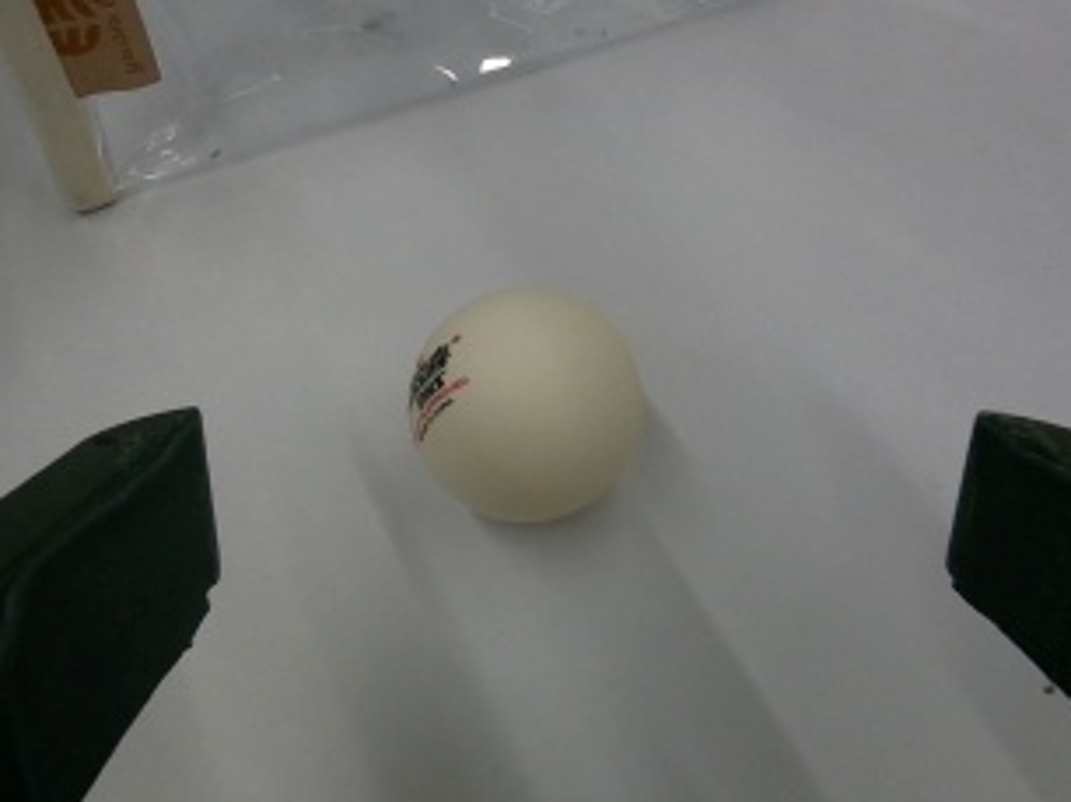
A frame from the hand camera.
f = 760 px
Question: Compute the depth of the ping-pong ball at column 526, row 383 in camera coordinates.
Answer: 4.5 in

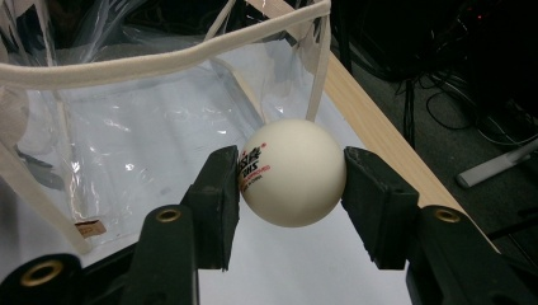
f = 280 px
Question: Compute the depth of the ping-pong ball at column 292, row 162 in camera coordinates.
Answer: 3.2 in

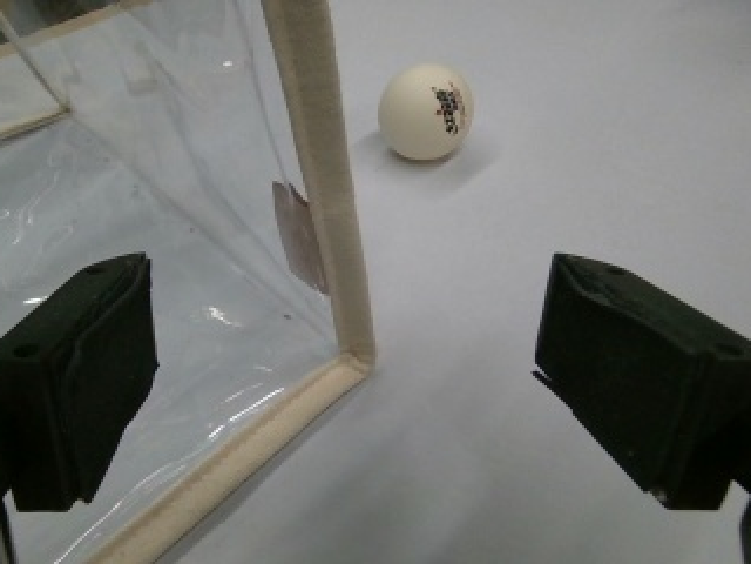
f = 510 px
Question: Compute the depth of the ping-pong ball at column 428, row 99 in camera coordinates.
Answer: 8.0 in

